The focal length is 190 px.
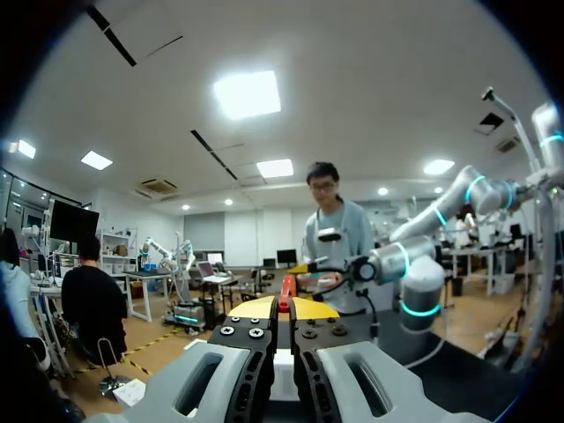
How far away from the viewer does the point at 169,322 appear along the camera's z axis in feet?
6.961

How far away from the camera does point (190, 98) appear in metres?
1.465

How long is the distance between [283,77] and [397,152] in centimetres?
237.1

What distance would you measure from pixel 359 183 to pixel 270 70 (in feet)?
10.726

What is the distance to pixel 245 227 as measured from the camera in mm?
5122

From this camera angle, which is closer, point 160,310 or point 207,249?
point 160,310

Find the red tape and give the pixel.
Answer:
[286, 292]

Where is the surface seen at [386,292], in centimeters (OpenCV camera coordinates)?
(101.0, 74.9, 158.2)

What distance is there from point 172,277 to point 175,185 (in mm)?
2058

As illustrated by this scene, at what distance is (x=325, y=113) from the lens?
193.1 centimetres

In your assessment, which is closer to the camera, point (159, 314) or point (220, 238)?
point (159, 314)

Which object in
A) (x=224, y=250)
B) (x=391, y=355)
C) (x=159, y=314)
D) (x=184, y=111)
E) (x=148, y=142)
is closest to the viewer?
(x=391, y=355)

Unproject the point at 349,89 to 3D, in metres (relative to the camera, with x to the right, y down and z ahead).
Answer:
(0.658, -1.335, 1.527)

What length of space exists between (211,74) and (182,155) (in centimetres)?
161.4

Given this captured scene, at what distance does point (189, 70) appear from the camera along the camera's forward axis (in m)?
1.124

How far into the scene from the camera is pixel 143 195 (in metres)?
3.624

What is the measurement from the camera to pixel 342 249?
2.934 feet

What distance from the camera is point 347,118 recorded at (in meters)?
1.999
